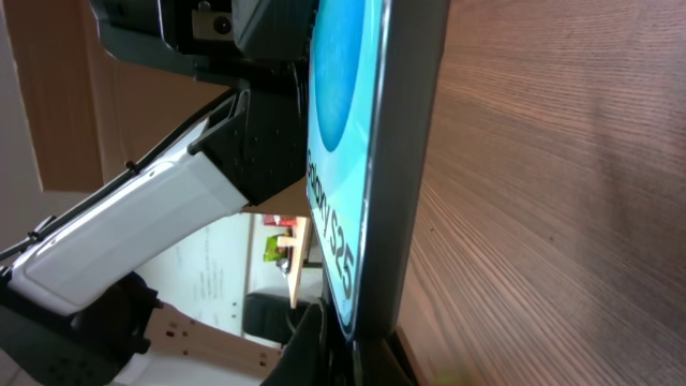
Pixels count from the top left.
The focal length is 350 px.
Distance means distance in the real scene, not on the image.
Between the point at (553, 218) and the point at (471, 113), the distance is 166 millimetres.
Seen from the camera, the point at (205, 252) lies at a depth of 2618 millimetres.
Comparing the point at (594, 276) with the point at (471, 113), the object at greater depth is the point at (471, 113).
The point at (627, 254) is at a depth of 217 millimetres.
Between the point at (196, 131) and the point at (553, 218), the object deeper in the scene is the point at (553, 218).
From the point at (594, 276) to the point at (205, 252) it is 2691 millimetres.
